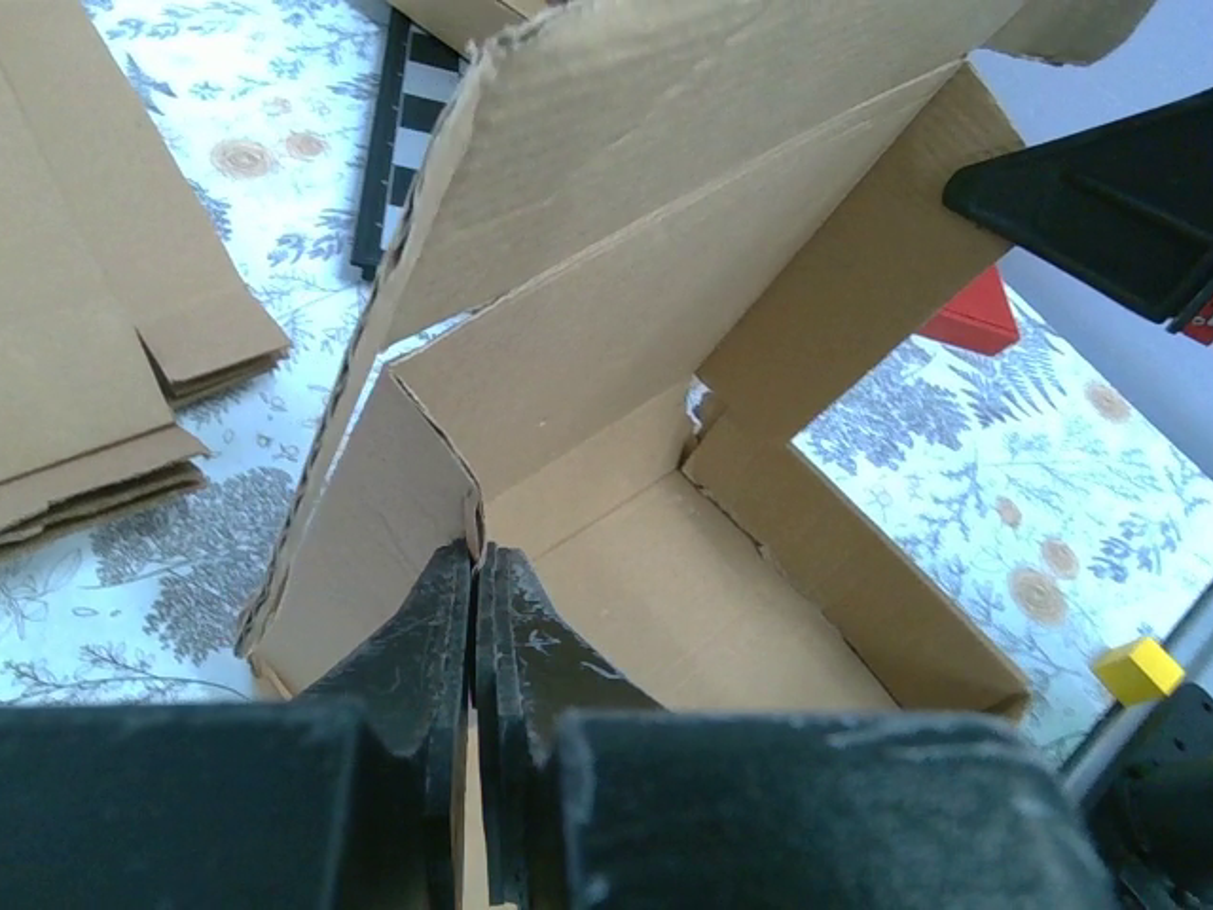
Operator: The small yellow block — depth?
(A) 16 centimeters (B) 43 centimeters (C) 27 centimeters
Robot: (B) 43 centimeters
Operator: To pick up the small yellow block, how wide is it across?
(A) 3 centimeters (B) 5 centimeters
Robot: (A) 3 centimeters
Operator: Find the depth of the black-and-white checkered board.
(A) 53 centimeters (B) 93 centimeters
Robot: (A) 53 centimeters
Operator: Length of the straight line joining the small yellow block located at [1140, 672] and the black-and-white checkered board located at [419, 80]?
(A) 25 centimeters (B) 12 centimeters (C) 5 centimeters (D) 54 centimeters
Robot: (D) 54 centimeters
